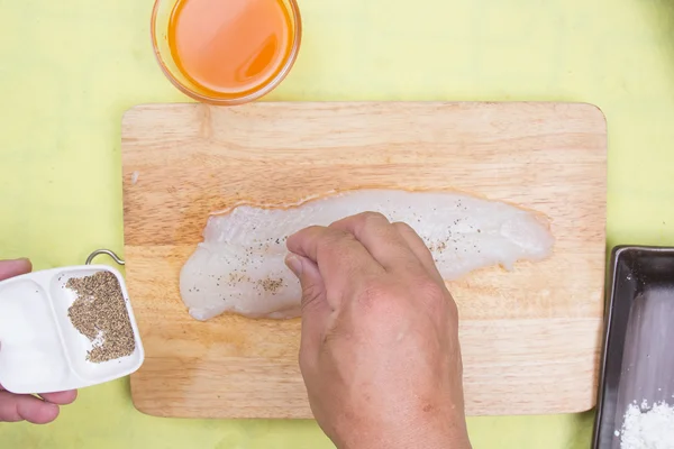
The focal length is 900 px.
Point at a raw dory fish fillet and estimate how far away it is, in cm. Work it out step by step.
Pixel: (264, 250)
Edge pixels: (183, 267), (544, 217)
Size in pixels = √((544 - 183)² + (267 - 217)²) = 364 px
True size ≈ 23.5 cm
Depth = focal length · true size / size in pixels = 900 · 23.5 / 364 = 58.1 cm
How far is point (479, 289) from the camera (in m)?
0.584
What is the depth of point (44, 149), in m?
0.601
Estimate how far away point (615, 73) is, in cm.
60.7
